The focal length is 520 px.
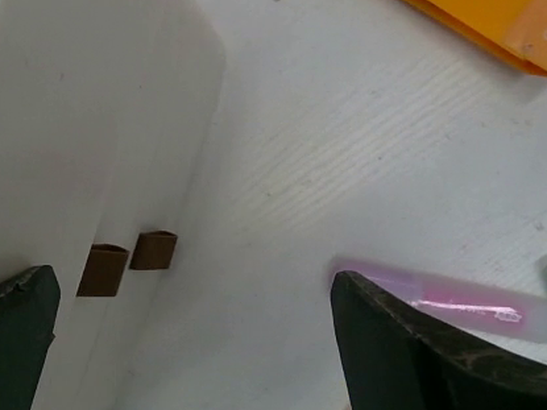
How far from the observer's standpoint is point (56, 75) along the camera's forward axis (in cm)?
12.8

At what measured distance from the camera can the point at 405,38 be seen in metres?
0.307

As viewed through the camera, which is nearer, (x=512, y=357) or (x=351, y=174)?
(x=512, y=357)

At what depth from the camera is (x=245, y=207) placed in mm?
319

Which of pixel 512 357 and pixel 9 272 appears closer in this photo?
pixel 512 357

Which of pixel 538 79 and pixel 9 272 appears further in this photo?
pixel 538 79

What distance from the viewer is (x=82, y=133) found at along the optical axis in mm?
149

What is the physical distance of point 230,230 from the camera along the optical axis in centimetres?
32.0

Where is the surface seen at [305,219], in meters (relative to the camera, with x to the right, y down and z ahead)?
(0.018, 0.009, 0.314)

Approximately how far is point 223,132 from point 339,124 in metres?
0.070

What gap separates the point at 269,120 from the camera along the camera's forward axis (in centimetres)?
31.7

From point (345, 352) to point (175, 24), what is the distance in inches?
6.00

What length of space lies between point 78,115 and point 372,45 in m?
0.210

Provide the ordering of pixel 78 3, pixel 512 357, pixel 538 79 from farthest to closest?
pixel 538 79, pixel 78 3, pixel 512 357

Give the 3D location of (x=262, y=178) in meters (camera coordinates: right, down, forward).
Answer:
(-0.007, -0.016, 0.317)

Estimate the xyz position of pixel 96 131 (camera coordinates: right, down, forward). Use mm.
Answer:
(-55, -23, 157)

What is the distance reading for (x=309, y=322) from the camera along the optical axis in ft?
1.030

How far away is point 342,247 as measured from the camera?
0.312 metres

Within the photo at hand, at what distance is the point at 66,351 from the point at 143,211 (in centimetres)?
7.4

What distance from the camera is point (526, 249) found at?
0.981 feet

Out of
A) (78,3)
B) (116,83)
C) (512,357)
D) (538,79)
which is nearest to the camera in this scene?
(512,357)

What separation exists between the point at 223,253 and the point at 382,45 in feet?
0.504

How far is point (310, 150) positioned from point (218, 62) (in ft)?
0.245
